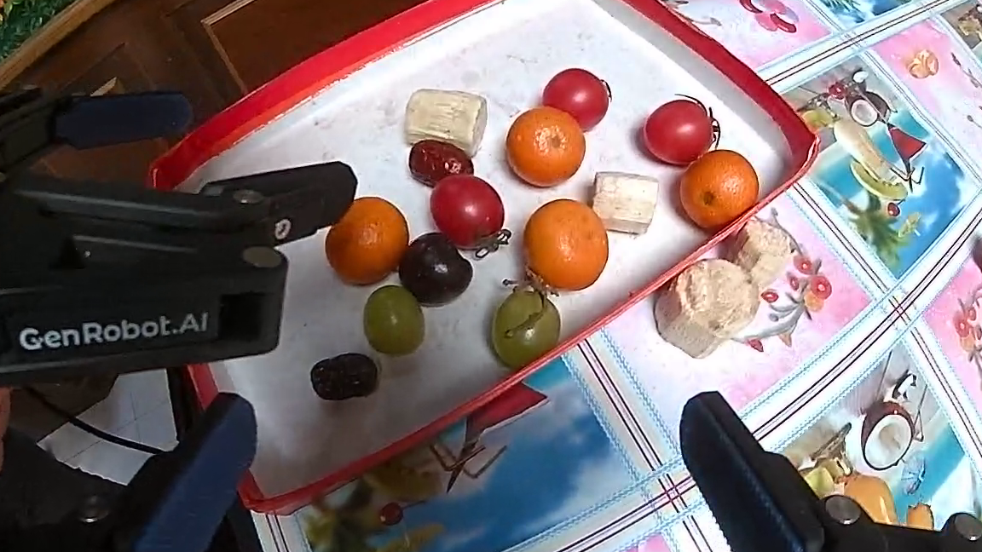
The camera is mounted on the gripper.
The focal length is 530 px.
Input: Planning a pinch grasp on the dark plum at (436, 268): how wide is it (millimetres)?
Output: about 28 millimetres
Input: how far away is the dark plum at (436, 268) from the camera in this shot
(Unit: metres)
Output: about 0.199 metres
